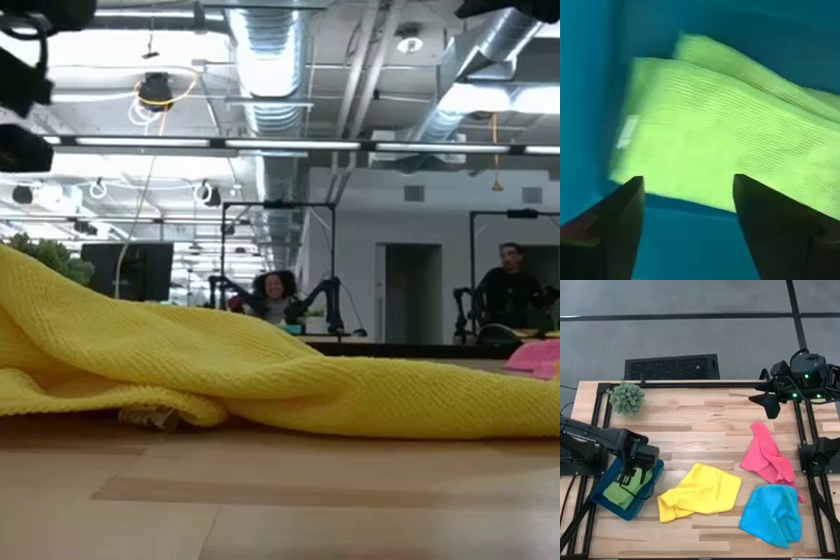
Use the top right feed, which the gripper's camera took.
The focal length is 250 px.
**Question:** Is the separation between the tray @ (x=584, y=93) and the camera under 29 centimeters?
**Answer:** Yes

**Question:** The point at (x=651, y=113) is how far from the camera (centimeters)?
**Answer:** It's about 14.5 centimeters away.

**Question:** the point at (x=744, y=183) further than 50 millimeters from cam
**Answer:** Yes

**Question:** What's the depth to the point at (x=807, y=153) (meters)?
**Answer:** Depth: 0.183 meters.

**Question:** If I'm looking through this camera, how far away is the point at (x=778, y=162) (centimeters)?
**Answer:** Somewhere near 18.3 centimeters.

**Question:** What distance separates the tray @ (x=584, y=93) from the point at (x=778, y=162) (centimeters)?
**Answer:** It's about 13.7 centimeters.

